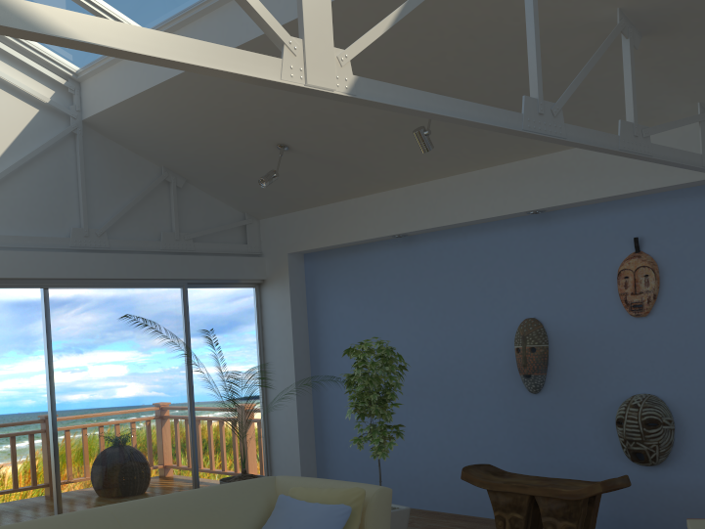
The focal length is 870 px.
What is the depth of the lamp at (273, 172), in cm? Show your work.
Opposite edges: (286, 145), (263, 188)
Real size ≈ 36.5 cm
Size in pixels = √((286 - 263)² + (188 - 145)²) = 49 px
Distance = focal length · real size / size in pixels = 870 · 36.5 / 49 = 648.1 cm
